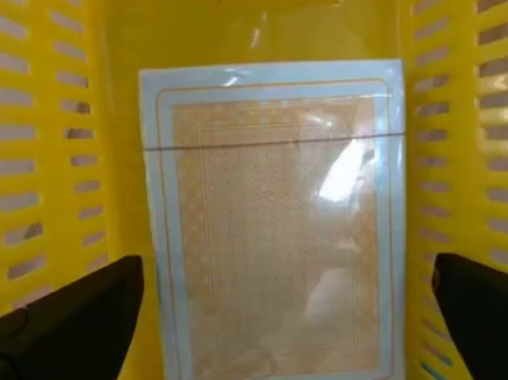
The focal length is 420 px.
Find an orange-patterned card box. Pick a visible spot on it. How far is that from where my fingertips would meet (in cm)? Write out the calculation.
Where the fingertips would meet: at (290, 271), depth ≈ 11.0 cm
Orange-patterned card box: at (275, 253), depth ≈ 10.5 cm
Ahead = object depth - fingertip depth = 10.5 - 11.0 = -0.5 cm
Right of the fingertips ≈ -0.4 cm
Down from the fingertips ≈ -0.5 cm
Straight-line distance = √(ahead² + right² + down²) = √((-0.5)² + (-0.4)² + (-0.5)²) = 0.8 cm
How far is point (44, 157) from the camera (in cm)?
9.3
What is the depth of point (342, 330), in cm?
10.7
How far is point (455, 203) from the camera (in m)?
0.107
